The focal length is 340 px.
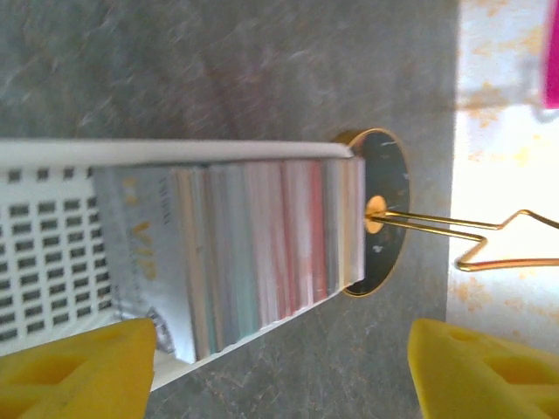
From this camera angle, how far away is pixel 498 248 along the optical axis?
49.2 cm

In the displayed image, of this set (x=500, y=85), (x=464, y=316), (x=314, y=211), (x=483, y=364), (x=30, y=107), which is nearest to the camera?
(x=483, y=364)

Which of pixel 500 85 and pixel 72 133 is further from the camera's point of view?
pixel 500 85

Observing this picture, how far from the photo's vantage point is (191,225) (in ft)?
0.450

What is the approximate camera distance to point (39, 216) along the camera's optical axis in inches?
5.69

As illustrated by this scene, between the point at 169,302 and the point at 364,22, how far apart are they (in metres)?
0.285

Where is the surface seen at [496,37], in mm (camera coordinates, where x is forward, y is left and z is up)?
(440, -278, 220)

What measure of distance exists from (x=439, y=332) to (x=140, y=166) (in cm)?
11.9

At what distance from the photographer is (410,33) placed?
1.190 feet

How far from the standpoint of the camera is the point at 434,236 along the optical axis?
1.587 feet

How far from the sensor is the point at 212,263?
0.146 metres

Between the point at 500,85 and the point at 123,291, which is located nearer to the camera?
the point at 123,291

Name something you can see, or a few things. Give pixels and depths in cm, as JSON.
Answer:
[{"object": "credit cards", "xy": [253, 253], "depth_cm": 16.3}, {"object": "white tray", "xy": [52, 236], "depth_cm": 14.9}]

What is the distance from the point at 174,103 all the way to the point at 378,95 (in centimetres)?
21.9

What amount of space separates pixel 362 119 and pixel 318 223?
16.0 cm

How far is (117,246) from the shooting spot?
0.155 meters

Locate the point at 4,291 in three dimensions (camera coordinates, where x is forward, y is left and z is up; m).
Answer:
(0.139, 0.114, -0.035)

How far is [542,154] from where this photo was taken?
1.425 ft
